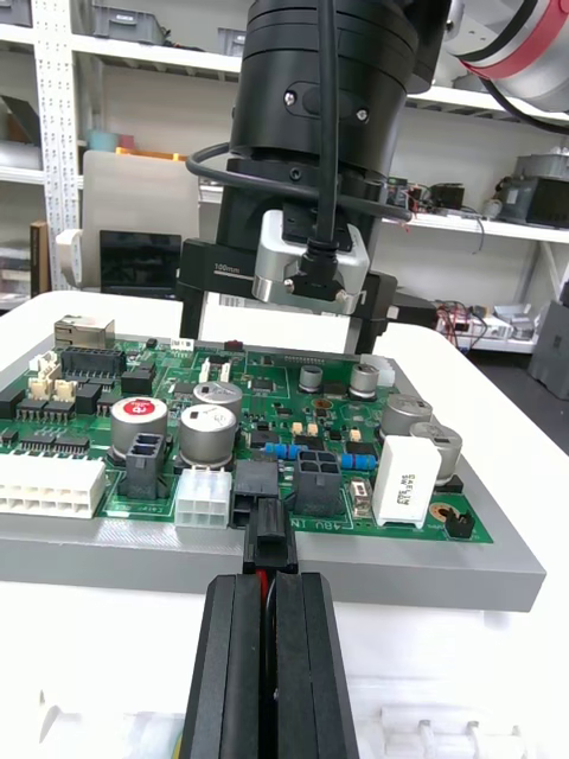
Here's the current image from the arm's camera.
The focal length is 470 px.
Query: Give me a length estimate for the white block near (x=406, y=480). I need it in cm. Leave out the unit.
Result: 2.6
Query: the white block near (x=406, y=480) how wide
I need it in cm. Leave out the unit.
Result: 1.6
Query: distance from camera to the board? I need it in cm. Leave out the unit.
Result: 23.8
